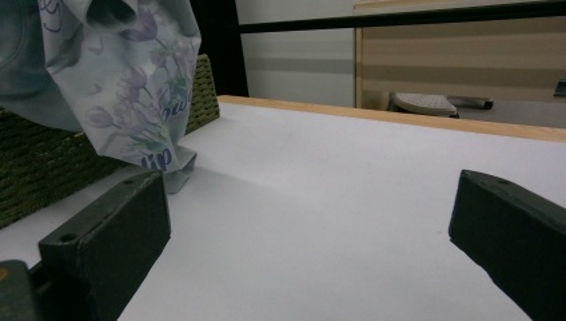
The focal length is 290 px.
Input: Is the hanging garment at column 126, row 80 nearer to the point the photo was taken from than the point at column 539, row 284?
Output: No.
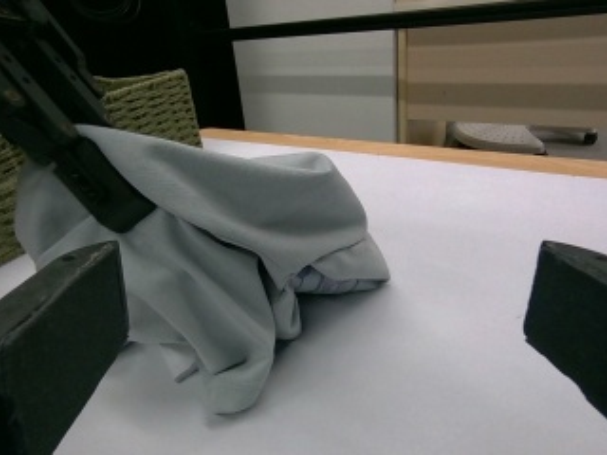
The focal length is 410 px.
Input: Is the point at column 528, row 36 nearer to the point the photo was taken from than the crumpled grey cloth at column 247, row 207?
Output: No.
